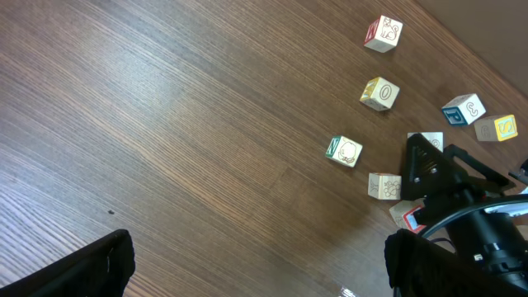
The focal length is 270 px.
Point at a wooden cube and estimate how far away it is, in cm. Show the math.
Location: (343, 151)
Endpoints: (330, 144), (358, 157)
Size in the image = sqrt((358 - 330)^2 + (157 - 144)^2) = 31 px
Real size: about 3.7 cm
Depth = focal length * real size / size in the image = 270 * 3.7 / 31 = 32.2 cm
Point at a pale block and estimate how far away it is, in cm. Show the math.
Location: (384, 33)
Endpoints: (369, 29), (398, 39)
Size in the image = sqrt((398 - 369)^2 + (39 - 29)^2) = 31 px
Real size: about 3.8 cm
Depth = focal length * real size / size in the image = 270 * 3.8 / 31 = 33.1 cm
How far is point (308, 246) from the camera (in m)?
0.358
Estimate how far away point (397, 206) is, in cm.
36.2
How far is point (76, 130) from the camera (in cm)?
32.0
